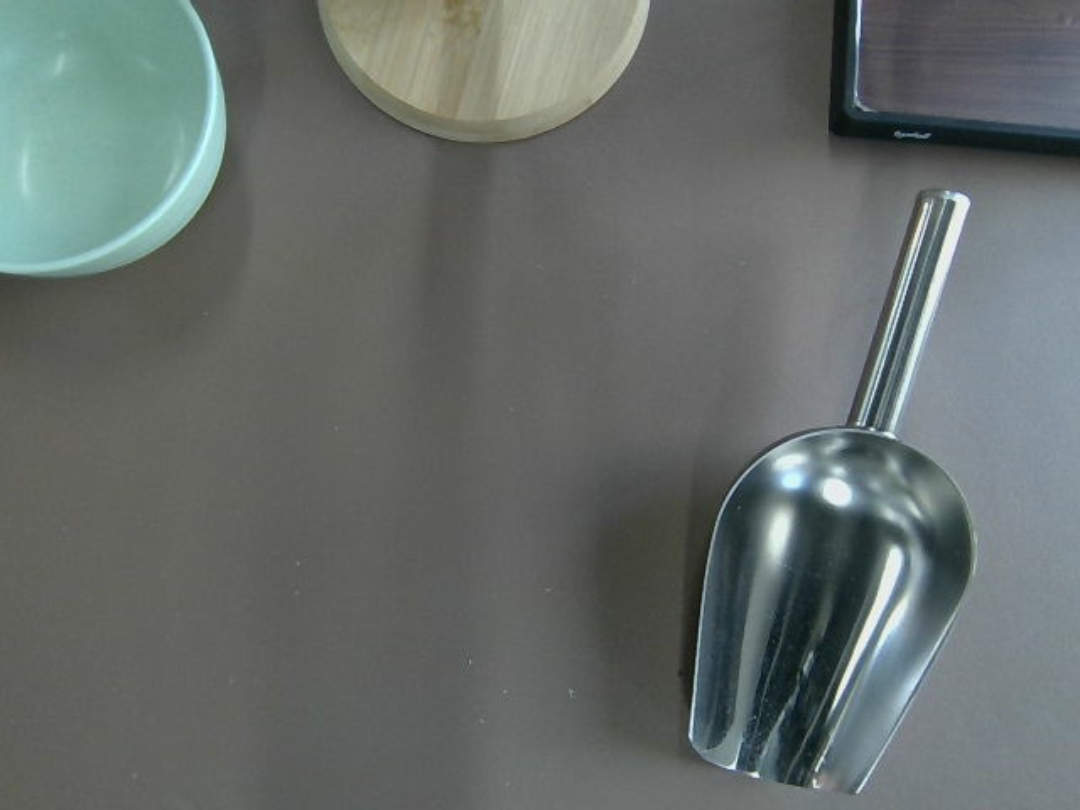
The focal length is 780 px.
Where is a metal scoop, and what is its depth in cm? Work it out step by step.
Pixel: (837, 626)
Edges: (761, 778), (968, 198)
Span in pixels = sqrt((968 - 761)^2 + (778 - 198)^2) = 616 px
Physical span: about 23.6 cm
Distance = focal length * physical span / span in pixels = 780 * 23.6 / 616 = 29.9 cm
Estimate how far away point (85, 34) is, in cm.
32.7
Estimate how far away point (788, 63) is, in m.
0.35
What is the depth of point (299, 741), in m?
0.32
